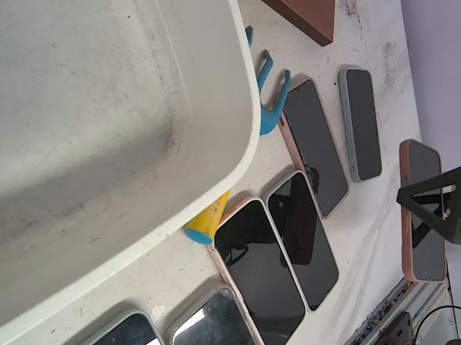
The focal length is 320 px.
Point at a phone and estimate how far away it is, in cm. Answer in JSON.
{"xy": [288, 199], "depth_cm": 36.2}
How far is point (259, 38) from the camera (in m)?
0.35
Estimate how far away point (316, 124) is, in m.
0.40
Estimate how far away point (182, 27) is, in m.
0.26
